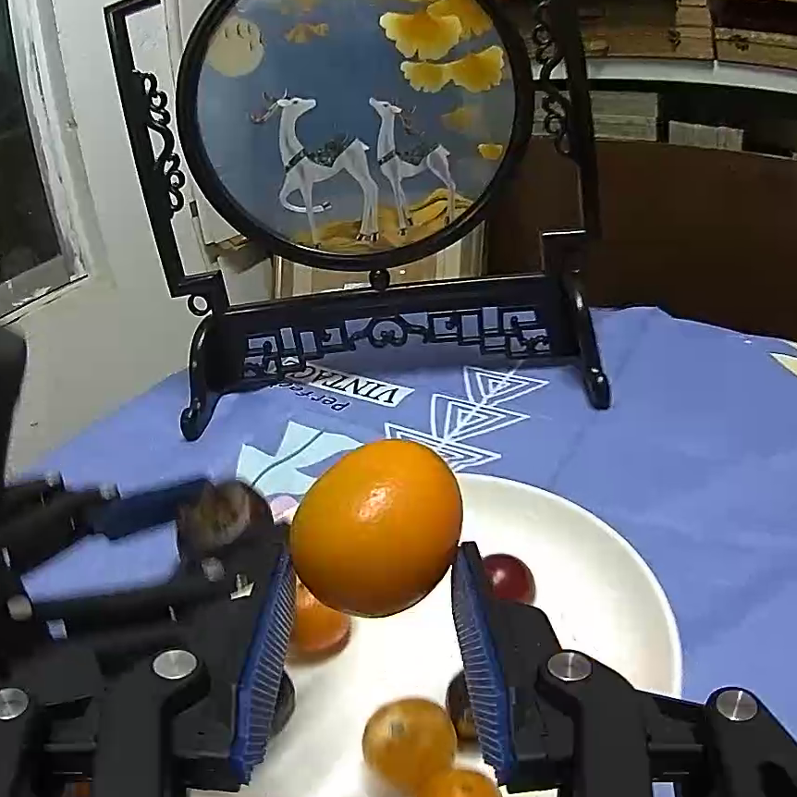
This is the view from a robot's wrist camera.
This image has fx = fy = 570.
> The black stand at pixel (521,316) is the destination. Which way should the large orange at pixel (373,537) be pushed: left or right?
right
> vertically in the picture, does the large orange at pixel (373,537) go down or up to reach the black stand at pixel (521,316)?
up
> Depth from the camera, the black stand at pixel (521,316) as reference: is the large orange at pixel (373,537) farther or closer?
closer
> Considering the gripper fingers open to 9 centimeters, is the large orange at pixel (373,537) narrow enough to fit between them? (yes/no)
yes
